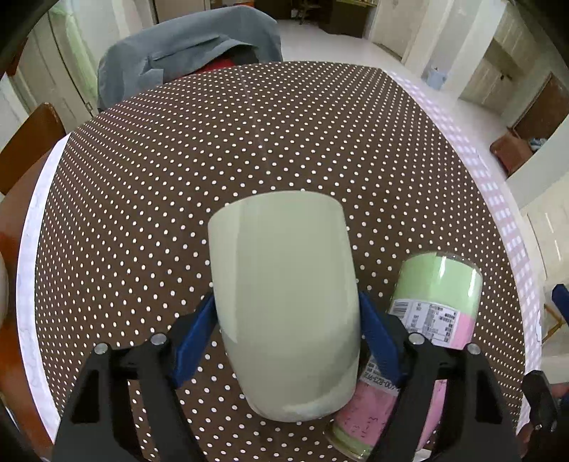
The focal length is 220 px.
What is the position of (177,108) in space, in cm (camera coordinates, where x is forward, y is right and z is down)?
(19.6, -12.4, -14.9)

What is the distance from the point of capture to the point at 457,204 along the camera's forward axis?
17.3 cm

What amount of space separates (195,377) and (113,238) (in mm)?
125

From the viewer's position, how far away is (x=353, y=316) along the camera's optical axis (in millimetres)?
90

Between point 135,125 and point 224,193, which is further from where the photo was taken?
point 135,125

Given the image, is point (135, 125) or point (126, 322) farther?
point (135, 125)

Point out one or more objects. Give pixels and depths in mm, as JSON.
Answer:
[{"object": "pale green cup", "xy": [285, 302], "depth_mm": 79}]

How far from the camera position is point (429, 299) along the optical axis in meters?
0.091

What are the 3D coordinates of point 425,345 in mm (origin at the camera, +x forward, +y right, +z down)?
(65, 54, 41)

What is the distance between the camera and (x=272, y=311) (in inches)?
3.10

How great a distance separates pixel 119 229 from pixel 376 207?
208 millimetres

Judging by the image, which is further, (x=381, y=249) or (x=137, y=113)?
(x=137, y=113)

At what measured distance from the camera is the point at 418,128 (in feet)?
0.695

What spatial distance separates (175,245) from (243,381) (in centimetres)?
10.1

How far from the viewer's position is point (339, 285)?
87mm

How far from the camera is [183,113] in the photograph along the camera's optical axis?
193 millimetres

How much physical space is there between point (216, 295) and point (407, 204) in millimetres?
164

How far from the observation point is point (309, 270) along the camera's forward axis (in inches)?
3.21
